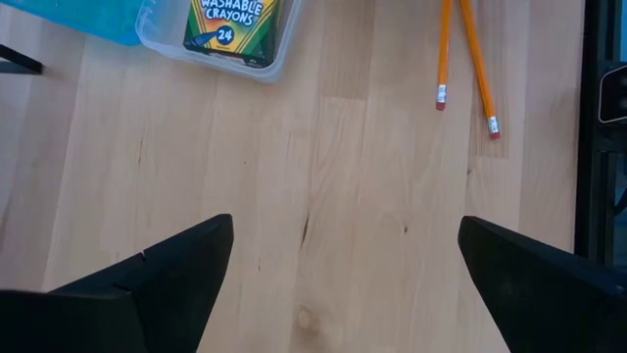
Is it the spot at 590,126 or the spot at 149,295 that's farther from the camera?

The spot at 590,126

closest to cam between the spot at 564,336 and the spot at 344,236?

The spot at 564,336

camera to the spot at 103,172 distance pls

30 centimetres

How far away from the viewer does the spot at 578,107 sit?

28 centimetres

Determine whether the spot at 475,172 is positioned at a distance of less than 14 centimetres from the camera. (yes/no)

No

how far between the spot at 578,107 and the spot at 590,126

2 centimetres

